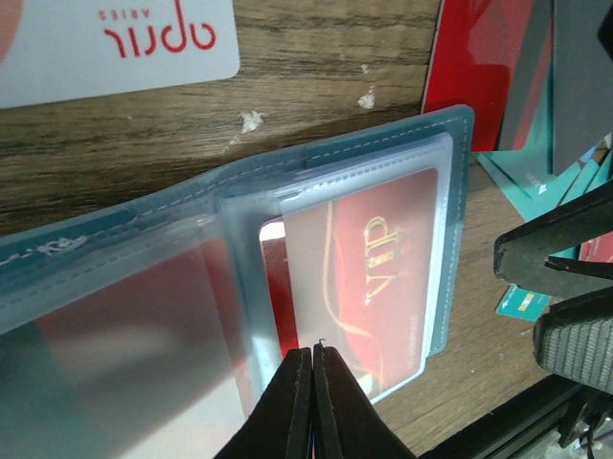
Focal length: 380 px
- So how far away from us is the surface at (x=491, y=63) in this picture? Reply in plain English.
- I'd say 11 centimetres.
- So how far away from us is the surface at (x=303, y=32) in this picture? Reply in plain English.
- I'd say 8 centimetres.
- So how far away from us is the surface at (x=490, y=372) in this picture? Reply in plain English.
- I'd say 22 centimetres.
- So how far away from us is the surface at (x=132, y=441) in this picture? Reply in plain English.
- I'd say 8 centimetres.
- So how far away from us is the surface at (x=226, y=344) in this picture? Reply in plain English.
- I'd say 9 centimetres.
